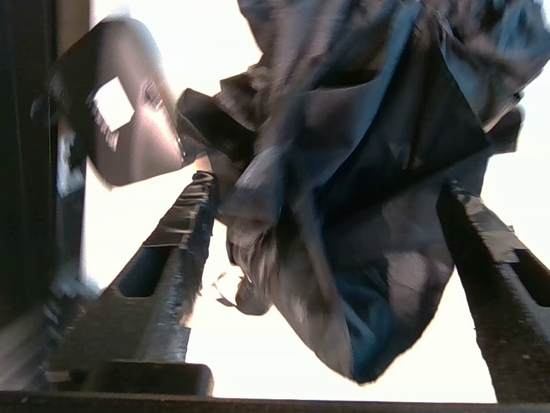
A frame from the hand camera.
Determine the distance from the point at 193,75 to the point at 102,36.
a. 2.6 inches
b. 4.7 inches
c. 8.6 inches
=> a.
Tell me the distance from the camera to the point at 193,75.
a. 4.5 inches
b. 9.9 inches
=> b.
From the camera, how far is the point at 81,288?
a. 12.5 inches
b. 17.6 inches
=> b.
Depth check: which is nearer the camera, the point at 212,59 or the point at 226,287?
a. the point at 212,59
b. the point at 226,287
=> a.
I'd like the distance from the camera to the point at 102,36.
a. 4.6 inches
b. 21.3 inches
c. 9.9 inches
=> c.
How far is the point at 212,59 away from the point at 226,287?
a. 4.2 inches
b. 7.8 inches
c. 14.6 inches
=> b.
